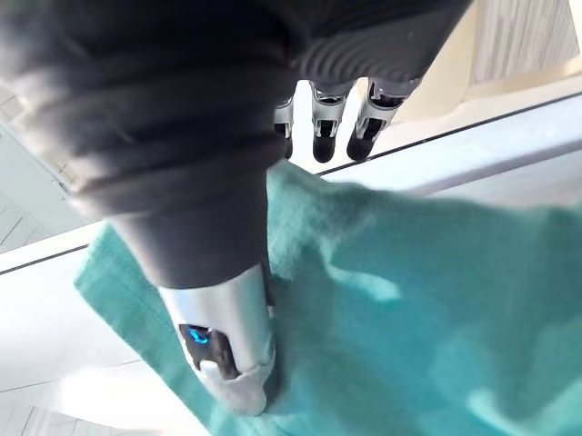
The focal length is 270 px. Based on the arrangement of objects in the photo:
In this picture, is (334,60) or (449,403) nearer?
(334,60)

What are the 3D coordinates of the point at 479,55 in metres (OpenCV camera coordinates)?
(0.338, -0.298, 0.470)

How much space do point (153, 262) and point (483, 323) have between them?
0.13m

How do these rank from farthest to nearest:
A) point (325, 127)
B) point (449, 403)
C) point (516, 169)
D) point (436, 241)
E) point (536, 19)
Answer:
point (516, 169)
point (536, 19)
point (325, 127)
point (436, 241)
point (449, 403)

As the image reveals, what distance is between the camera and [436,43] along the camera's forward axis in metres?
0.08

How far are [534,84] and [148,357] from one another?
0.69 meters

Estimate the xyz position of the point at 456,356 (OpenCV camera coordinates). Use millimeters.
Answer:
(68, 50, 107)

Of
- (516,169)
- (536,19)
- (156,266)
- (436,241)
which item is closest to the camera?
(156,266)

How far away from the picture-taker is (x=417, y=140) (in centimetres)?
61.8

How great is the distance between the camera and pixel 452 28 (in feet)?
0.24

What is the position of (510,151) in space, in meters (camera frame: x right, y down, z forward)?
(0.510, -0.174, 0.614)

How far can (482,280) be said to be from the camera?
0.402 feet

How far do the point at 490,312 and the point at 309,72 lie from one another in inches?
4.75

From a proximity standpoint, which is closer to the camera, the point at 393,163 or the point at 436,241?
the point at 436,241

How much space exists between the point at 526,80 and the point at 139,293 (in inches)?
26.53

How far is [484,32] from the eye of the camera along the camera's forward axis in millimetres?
462

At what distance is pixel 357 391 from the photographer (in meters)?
0.10

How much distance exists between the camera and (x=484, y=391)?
103 mm

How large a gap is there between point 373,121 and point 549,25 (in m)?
0.58

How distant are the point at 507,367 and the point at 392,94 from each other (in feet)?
0.40

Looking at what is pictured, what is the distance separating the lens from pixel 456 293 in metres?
0.12

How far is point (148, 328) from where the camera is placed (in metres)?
0.11

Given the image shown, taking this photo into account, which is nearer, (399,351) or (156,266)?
(156,266)
